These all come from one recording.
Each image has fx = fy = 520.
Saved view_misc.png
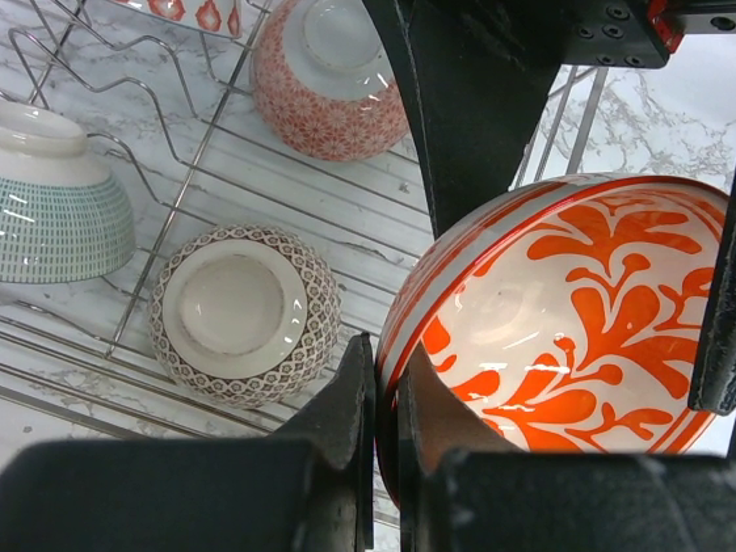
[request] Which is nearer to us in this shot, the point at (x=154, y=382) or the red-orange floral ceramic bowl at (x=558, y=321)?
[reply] red-orange floral ceramic bowl at (x=558, y=321)
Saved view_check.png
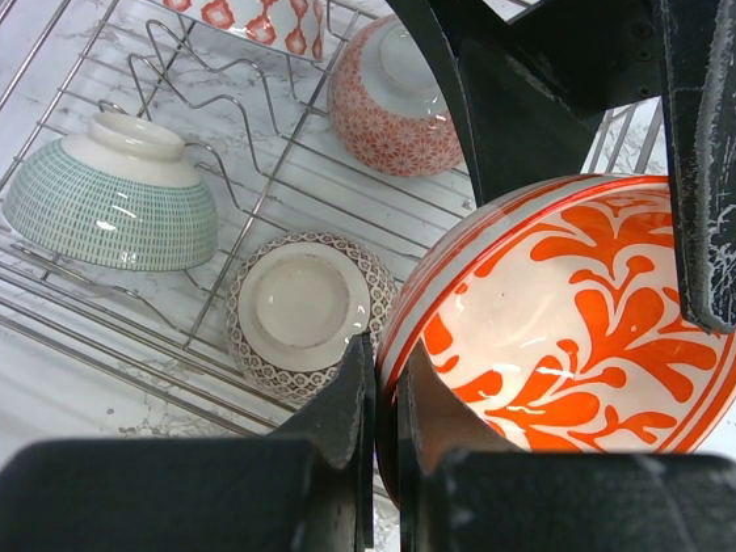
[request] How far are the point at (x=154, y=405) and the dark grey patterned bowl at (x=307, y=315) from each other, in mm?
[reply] 157
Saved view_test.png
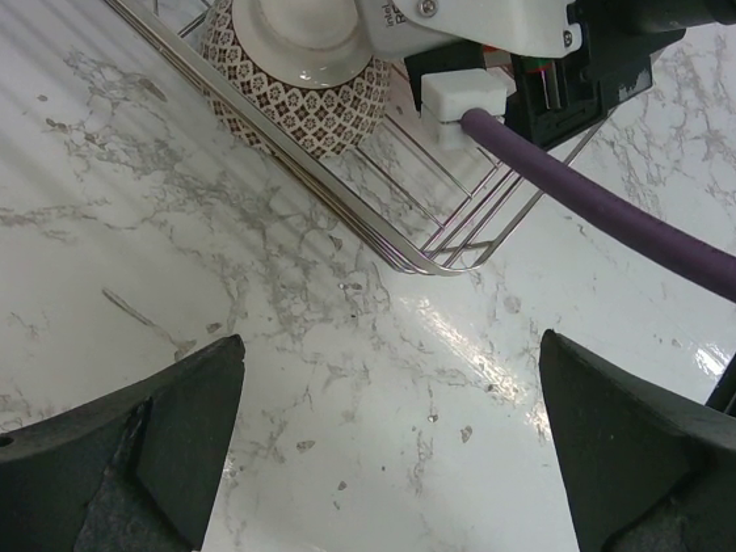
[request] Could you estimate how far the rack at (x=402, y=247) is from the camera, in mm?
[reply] 231
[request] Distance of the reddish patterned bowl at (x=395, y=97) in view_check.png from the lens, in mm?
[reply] 318
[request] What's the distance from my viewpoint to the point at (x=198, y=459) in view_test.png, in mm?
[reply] 117
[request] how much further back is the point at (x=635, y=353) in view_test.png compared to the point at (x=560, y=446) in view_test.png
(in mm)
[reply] 239
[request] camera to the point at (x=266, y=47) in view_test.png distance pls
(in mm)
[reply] 259
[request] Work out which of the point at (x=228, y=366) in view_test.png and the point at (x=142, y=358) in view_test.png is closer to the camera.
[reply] point at (x=228, y=366) in view_test.png
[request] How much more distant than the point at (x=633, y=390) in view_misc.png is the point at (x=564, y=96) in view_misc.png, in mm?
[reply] 225
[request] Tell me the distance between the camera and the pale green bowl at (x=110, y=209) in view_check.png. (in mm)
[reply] 259
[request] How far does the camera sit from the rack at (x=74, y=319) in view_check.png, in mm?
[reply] 375
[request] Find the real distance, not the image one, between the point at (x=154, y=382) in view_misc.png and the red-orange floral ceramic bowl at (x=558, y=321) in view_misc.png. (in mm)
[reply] 272
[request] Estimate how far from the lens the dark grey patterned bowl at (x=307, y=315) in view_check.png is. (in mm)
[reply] 281
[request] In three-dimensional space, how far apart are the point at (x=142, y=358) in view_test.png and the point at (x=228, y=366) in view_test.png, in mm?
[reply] 190
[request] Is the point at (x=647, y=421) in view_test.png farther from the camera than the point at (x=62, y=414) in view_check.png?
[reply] No.
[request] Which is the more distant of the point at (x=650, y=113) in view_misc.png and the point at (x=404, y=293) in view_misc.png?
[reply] point at (x=650, y=113) in view_misc.png
